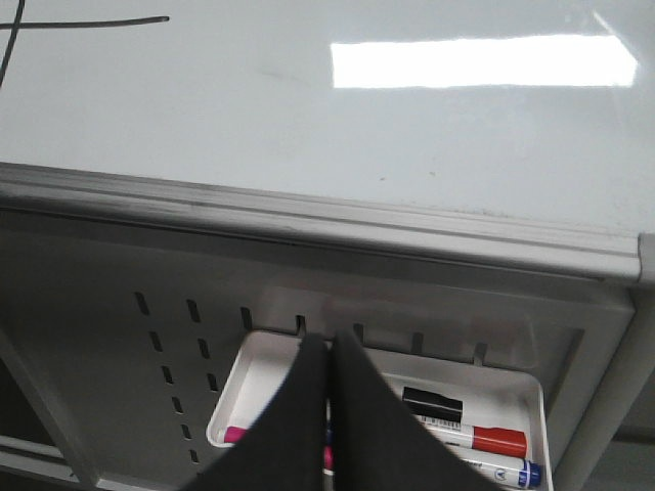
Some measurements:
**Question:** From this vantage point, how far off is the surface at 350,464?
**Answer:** 0.071 meters

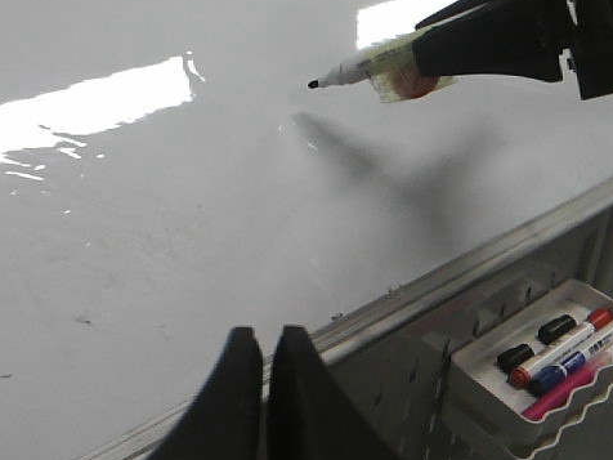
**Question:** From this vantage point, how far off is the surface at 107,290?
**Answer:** 0.306 meters

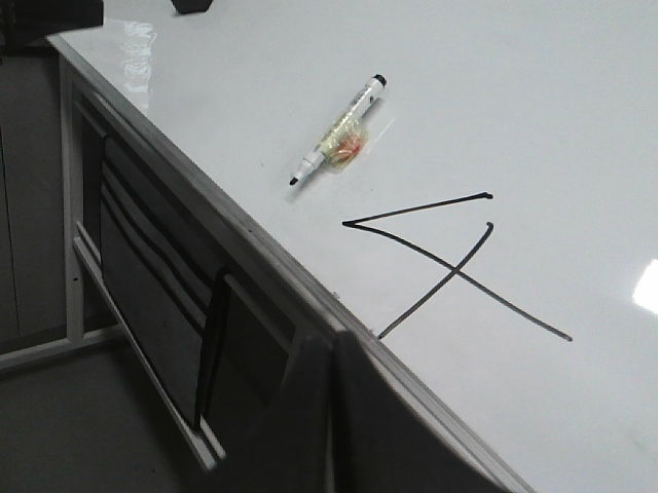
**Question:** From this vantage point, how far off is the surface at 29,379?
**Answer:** 1.328 meters

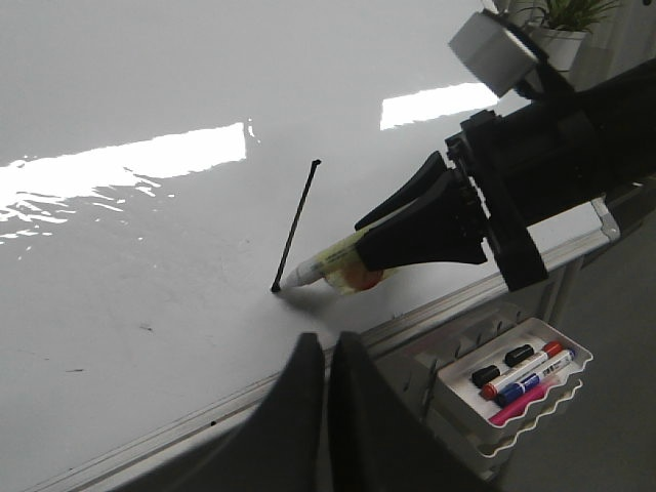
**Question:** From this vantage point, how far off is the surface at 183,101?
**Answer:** 0.358 meters

